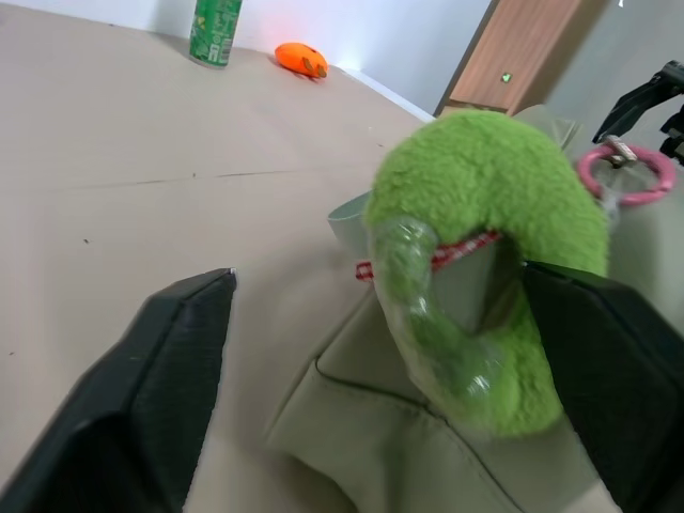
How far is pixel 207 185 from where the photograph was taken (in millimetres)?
312

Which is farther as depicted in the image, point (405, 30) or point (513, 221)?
point (405, 30)

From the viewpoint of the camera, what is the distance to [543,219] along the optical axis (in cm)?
10.0

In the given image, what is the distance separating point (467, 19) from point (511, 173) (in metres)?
1.113

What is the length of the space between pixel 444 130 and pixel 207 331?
71 millimetres

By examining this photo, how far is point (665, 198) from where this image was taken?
10.8cm

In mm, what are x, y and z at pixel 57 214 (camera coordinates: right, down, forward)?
(-158, -24, 231)

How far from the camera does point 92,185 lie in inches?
10.27

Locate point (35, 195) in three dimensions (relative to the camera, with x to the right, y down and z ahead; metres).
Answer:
(-0.174, -0.036, 0.235)

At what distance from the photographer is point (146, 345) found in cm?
6.4

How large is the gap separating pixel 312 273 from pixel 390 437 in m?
0.149

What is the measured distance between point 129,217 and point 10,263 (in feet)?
0.224

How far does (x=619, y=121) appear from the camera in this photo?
0.257 metres

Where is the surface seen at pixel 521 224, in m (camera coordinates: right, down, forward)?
(0.043, -0.008, 0.102)

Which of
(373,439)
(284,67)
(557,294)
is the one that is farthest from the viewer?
(284,67)

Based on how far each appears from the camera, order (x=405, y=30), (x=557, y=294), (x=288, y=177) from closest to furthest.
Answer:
(x=557, y=294) → (x=288, y=177) → (x=405, y=30)

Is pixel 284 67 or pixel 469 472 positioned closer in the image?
pixel 469 472

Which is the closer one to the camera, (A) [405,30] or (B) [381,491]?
(B) [381,491]

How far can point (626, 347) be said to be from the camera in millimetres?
65

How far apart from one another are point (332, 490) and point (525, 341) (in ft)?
0.372

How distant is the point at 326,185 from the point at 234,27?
284 millimetres

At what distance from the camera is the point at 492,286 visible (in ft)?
0.361

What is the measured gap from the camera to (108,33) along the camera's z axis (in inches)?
19.05
